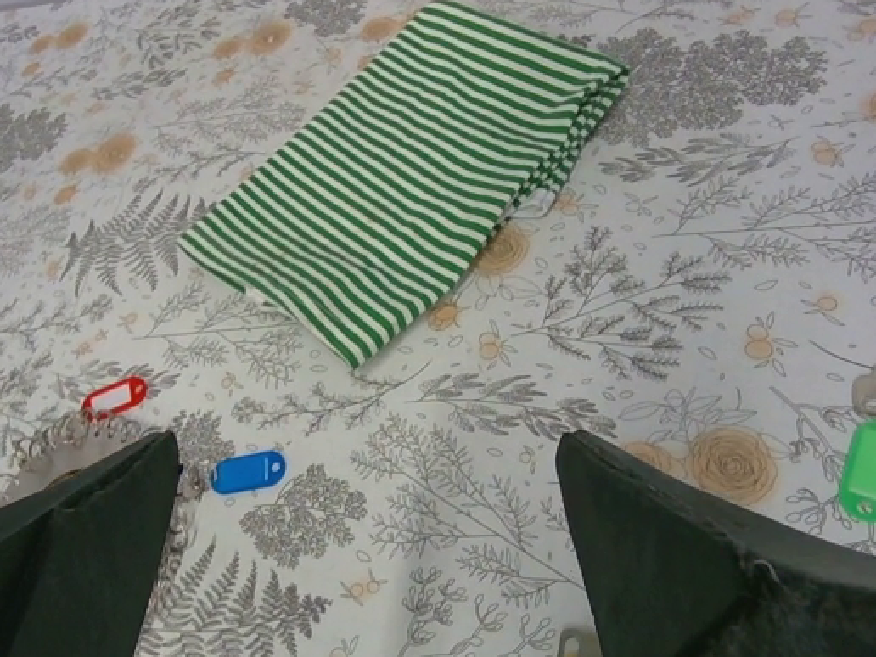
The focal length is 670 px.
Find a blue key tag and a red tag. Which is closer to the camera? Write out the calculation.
Blue key tag: at (252, 472), depth ≈ 39.5 cm
Red tag: at (116, 398), depth ≈ 45.2 cm
Compare the depths: 39.5 < 45.2
Closer: blue key tag
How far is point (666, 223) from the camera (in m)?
0.388
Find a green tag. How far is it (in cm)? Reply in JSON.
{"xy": [873, 474], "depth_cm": 29.8}
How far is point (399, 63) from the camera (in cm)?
50.7
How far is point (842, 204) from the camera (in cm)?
36.0
